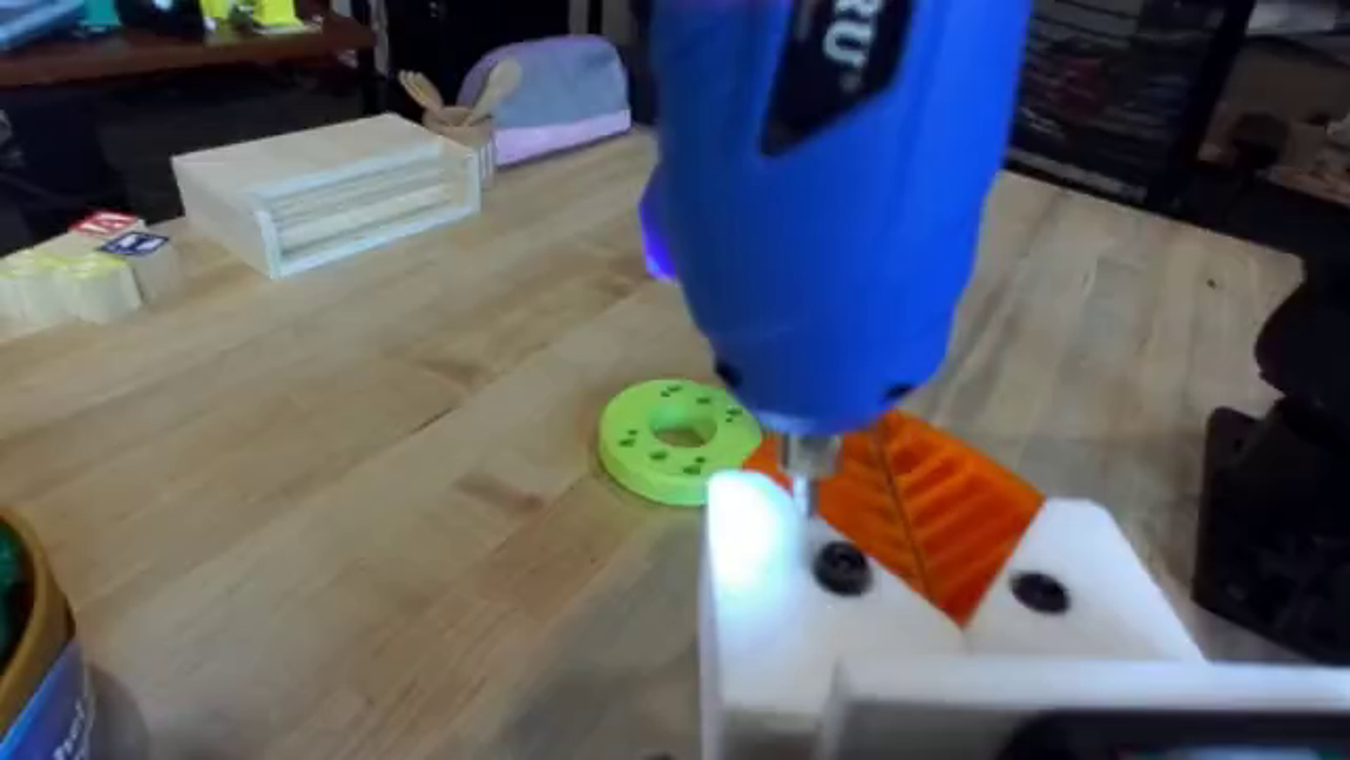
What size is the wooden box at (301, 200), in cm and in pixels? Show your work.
True span: about 21.1 cm
Edge pixels: (193, 223), (474, 166)
Span in pixels = sqrt((474 - 193)^2 + (223 - 166)^2) = 287 px
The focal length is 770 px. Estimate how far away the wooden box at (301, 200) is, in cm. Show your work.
Distance from the camera = focal length * true span / span in pixels = 770 * 21.1 / 287 = 56.6 cm
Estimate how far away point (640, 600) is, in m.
0.352
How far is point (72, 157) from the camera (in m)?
1.354
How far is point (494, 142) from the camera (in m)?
0.703
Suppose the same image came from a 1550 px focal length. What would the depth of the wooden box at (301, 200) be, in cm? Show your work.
Distance from the camera = focal length * true span / span in pixels = 1550 * 21.1 / 287 = 114.0 cm
